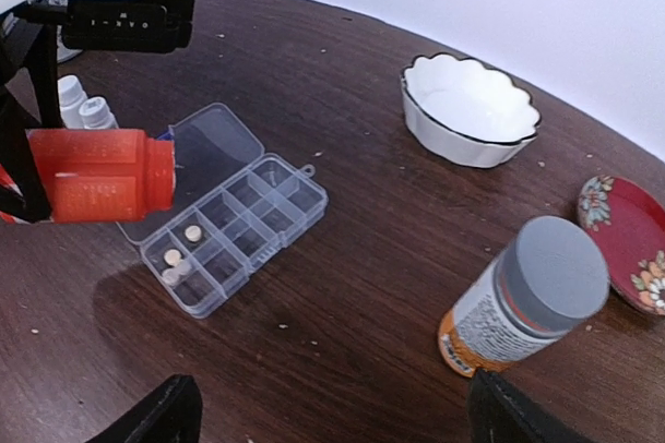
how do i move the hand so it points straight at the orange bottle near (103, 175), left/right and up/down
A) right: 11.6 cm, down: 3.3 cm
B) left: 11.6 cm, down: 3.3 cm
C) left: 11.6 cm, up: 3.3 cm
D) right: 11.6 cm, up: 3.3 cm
C
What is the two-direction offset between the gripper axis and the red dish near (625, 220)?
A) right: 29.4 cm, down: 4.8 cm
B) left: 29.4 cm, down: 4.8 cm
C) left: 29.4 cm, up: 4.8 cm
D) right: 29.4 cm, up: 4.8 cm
A
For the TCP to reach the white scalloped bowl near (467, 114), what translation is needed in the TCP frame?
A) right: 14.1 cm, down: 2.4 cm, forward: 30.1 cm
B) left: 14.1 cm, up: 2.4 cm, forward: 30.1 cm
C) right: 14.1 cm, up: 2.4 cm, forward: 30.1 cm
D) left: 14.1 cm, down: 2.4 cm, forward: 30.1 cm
C
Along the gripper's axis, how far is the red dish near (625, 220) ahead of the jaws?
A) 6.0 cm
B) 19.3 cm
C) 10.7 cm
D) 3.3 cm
B
